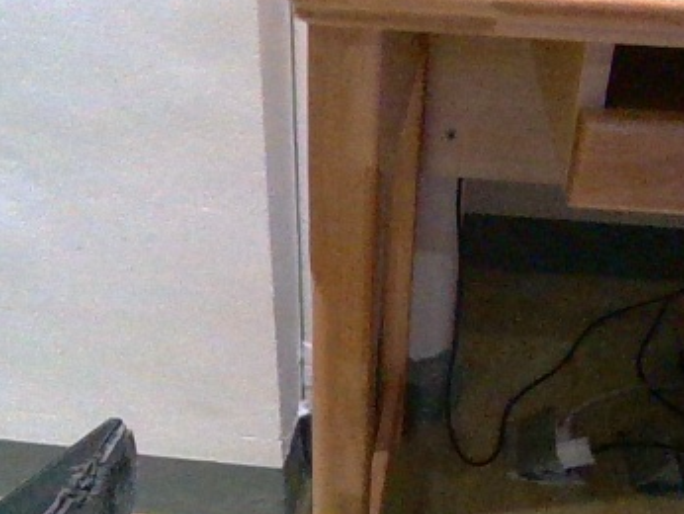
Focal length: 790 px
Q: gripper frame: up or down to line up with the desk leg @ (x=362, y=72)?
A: down
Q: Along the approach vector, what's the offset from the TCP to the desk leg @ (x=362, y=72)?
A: 30.9 cm
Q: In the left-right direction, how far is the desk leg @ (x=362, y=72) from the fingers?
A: left by 1.5 cm
